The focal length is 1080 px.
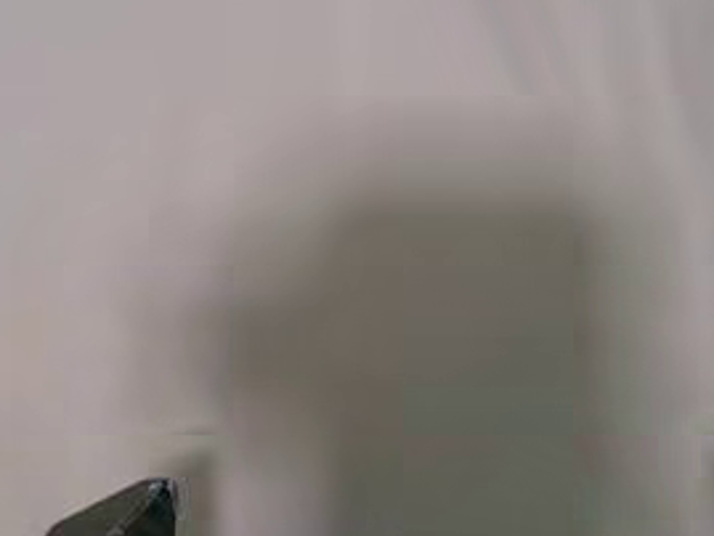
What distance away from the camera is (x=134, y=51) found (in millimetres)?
153

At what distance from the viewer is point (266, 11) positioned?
0.16 m

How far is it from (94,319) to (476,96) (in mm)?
63

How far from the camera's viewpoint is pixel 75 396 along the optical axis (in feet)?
0.47

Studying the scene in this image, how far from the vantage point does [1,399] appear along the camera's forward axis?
0.14 metres

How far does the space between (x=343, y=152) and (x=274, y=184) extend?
0.42 inches

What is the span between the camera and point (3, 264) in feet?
0.48

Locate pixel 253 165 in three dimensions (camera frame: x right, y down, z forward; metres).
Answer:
(-0.014, -0.014, 0.150)

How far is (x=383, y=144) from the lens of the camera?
0.505ft

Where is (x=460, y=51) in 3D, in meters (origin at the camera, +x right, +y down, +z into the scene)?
(0.015, -0.032, 0.162)

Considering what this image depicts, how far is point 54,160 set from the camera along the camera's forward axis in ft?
0.49

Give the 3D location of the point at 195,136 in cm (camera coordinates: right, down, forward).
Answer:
(-2.2, -1.8, 15.0)

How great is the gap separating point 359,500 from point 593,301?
0.146ft

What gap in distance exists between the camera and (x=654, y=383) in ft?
0.52

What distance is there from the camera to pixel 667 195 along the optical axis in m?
0.19

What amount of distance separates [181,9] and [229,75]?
0.038 feet

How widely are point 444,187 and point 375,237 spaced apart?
0.50 inches

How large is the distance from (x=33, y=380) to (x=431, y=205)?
5.9 centimetres
